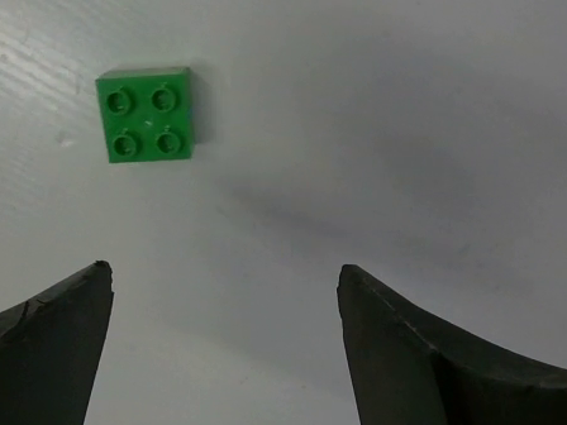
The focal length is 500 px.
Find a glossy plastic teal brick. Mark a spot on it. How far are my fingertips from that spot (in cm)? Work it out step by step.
Where the fingertips would meet: pixel (222, 276), depth ≈ 14.9 cm
Glossy plastic teal brick: pixel (144, 104), depth ≈ 17.9 cm
Forward = object depth - fingertip depth = 17.9 - 14.9 = 3.0 cm
Right of the fingertips ≈ -2.9 cm
Down from the fingertips ≈ -5.8 cm
Straight-line distance = √(forward² + right² + down²) = √(3.0² + (-2.9)² + (-5.8)²) = 7.1 cm
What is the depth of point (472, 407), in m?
0.06
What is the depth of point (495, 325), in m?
0.24
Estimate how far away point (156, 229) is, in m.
0.22
